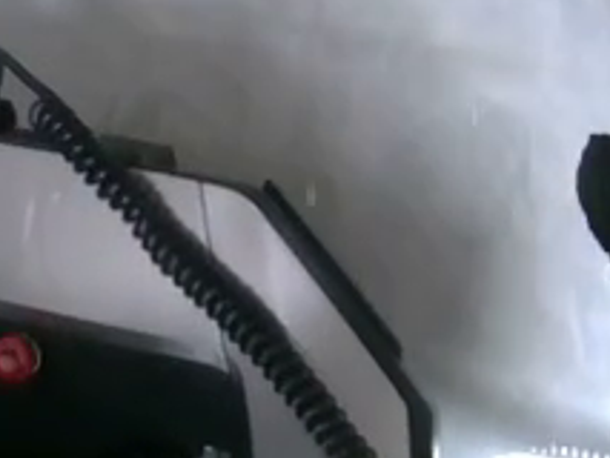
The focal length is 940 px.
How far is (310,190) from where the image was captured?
75.2 cm

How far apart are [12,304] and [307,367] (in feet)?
0.561

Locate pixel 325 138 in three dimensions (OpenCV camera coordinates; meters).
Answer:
(0.013, -0.072, 0.749)

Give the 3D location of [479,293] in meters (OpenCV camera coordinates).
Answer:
(0.130, 0.049, 0.749)

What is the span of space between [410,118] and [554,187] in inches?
4.62

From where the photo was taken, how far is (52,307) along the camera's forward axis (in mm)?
517

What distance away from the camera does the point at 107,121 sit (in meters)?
0.758

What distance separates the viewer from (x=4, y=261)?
1.698ft

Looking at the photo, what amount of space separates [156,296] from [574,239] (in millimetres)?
361

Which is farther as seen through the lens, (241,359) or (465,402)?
(465,402)

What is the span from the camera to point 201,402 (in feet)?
1.701

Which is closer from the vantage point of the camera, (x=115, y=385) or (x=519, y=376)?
(x=115, y=385)

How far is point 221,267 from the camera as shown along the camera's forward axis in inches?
19.76

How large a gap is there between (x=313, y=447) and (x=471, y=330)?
27.1 cm

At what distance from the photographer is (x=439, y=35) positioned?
0.737 m

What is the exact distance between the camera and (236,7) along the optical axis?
0.746 meters

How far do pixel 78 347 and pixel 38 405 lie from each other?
0.147 ft

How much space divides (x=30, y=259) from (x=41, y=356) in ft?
0.186

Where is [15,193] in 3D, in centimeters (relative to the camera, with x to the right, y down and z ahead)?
(-16.4, -2.0, 51.0)

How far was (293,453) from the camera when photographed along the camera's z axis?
1.690ft

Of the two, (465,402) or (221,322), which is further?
(465,402)
